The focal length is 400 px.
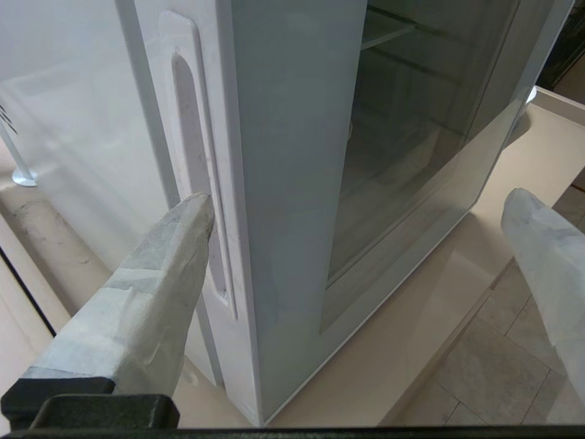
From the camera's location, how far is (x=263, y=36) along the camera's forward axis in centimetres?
11.7

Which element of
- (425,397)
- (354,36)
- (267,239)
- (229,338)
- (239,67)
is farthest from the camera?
(425,397)

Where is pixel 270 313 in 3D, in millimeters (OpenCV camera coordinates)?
(-11, 50, 212)

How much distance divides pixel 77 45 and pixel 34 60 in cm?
7.4

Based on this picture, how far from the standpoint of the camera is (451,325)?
39.7 centimetres

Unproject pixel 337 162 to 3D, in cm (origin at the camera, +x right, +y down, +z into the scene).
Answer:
(2.1, -2.6, 18.0)

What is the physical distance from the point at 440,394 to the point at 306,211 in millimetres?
1321

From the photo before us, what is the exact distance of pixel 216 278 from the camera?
197 millimetres

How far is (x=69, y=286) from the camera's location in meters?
0.43

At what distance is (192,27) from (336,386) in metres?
0.32

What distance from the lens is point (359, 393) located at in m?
0.35

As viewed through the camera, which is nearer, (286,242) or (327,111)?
(327,111)

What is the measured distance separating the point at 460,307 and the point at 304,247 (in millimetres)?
287

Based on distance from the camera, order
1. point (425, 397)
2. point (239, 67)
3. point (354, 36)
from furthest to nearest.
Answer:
point (425, 397) > point (354, 36) > point (239, 67)

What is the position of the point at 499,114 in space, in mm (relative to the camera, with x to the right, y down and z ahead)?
(205, -104, 376)

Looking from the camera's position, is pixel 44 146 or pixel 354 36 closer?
pixel 354 36

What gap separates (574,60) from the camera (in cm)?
153.9

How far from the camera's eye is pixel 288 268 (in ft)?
0.66

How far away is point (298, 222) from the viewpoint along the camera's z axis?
184 mm

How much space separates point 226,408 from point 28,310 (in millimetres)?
210

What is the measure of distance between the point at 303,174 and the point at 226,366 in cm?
16.8

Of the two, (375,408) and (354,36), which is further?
(375,408)

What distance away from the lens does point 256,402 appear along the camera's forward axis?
0.899 ft
